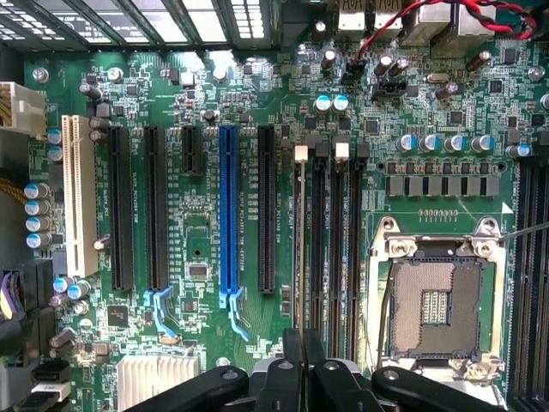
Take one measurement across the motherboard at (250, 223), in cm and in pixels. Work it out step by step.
Actual span ≈ 27.3 cm
Edges: (28, 228), (515, 218)
Span in the image = sqrt((515 - 28)^2 + (228 - 218)^2) = 487 px
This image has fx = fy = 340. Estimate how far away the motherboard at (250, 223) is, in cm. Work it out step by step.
Distance from the camera = focal length * actual span / span in the image = 340 * 27.3 / 487 = 19.1 cm
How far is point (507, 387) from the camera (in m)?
0.20
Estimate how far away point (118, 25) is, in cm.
16.2
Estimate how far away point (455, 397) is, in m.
0.08
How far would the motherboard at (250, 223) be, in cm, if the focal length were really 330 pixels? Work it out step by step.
Distance from the camera = focal length * actual span / span in the image = 330 * 27.3 / 487 = 18.5 cm
